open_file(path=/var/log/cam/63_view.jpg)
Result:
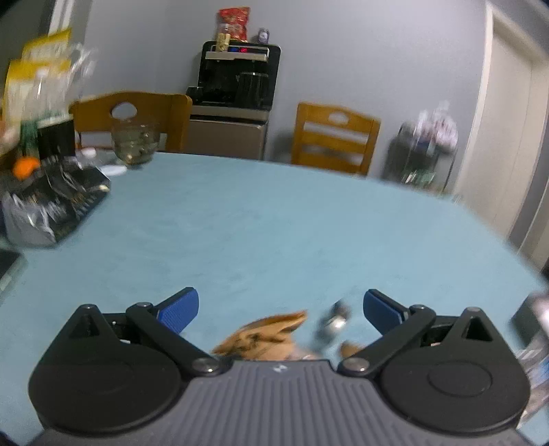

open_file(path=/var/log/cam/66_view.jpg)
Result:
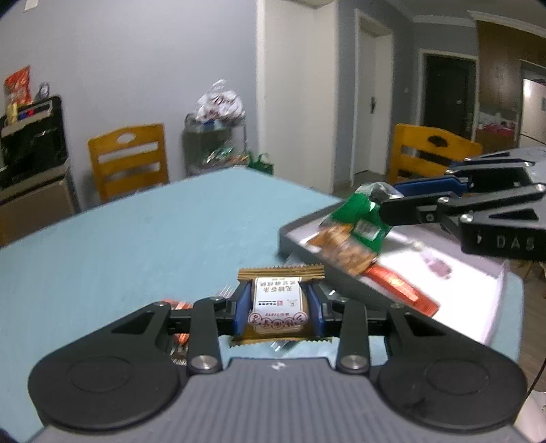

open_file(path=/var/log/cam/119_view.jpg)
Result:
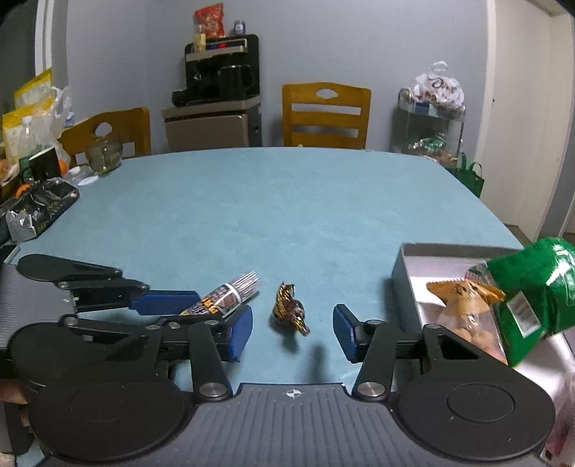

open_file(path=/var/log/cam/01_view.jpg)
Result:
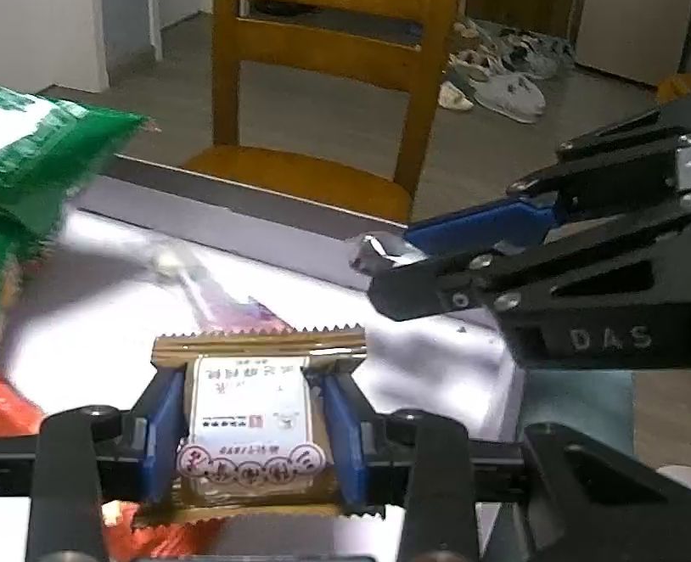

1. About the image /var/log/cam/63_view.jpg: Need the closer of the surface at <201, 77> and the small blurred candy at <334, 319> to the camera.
the small blurred candy at <334, 319>
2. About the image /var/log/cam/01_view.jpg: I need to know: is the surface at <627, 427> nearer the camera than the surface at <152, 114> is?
yes
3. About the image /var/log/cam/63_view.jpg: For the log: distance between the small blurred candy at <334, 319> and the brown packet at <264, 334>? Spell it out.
eight centimetres
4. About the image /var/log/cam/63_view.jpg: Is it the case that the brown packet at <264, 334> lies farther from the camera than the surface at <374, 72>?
no
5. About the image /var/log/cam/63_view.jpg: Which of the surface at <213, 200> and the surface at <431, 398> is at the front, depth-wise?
the surface at <431, 398>
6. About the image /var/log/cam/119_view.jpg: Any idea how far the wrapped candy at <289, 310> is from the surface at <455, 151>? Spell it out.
one hundred forty-one centimetres
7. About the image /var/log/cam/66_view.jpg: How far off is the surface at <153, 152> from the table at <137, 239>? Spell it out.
ninety-six centimetres
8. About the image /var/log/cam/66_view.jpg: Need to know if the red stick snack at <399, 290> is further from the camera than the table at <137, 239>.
no
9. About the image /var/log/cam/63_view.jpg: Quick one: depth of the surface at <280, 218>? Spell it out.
thirty-three centimetres
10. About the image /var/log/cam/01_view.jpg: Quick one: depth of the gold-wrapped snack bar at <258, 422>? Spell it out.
fourteen centimetres
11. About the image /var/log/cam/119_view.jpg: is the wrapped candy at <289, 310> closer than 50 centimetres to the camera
yes
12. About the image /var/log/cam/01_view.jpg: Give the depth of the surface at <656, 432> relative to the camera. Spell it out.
one hundred sixteen centimetres
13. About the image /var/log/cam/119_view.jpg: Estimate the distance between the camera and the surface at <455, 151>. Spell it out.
one hundred seventeen centimetres
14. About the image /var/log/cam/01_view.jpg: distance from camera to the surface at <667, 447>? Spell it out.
one hundred thirteen centimetres
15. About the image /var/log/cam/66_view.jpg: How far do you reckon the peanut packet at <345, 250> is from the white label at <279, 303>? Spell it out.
twenty centimetres
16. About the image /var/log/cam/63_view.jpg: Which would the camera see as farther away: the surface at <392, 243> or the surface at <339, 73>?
the surface at <339, 73>
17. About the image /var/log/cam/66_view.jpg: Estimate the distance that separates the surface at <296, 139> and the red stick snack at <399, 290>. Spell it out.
two hundred thirteen centimetres
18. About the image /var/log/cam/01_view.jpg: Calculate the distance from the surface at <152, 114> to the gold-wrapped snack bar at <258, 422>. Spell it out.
two hundred sixteen centimetres
